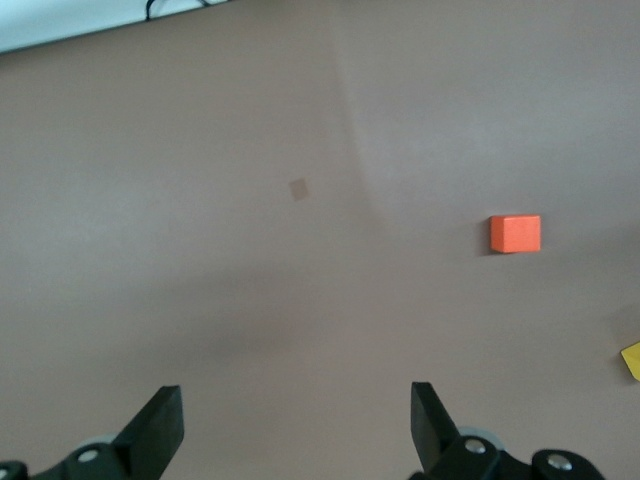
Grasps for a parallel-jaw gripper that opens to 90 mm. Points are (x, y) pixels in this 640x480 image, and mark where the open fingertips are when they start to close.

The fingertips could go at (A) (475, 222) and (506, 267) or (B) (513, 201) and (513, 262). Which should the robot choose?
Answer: B

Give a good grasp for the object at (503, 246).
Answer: [[496, 209], [525, 256]]

